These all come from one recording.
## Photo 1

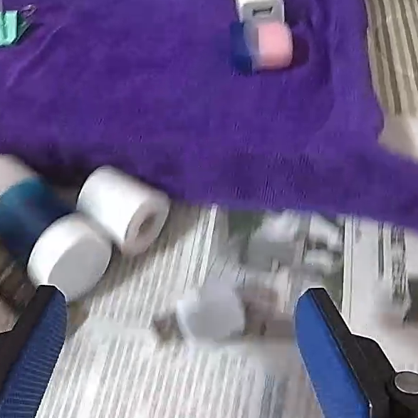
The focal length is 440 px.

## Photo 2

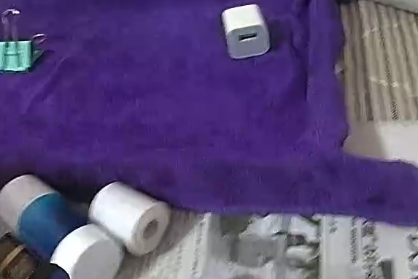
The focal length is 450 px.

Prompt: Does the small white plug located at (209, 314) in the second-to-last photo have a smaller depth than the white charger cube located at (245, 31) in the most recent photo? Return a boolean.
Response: true

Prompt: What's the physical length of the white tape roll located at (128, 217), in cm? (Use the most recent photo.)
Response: 4.2

